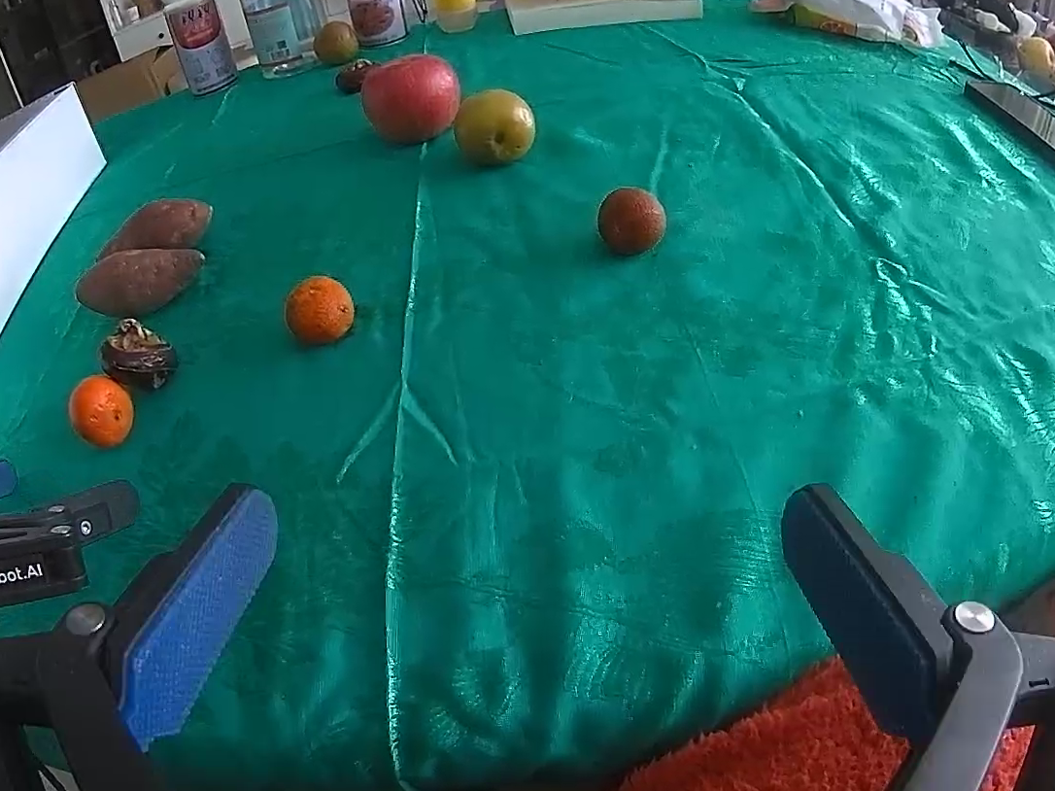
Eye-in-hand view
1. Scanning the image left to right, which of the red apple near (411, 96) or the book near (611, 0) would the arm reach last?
the book
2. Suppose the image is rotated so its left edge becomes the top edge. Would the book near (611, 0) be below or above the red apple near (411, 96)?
below
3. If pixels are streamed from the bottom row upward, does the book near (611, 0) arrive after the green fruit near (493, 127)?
yes
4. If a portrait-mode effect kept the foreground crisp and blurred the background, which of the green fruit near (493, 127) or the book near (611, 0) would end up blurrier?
the book
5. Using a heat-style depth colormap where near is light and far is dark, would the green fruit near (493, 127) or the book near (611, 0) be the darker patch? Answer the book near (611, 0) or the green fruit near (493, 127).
the book
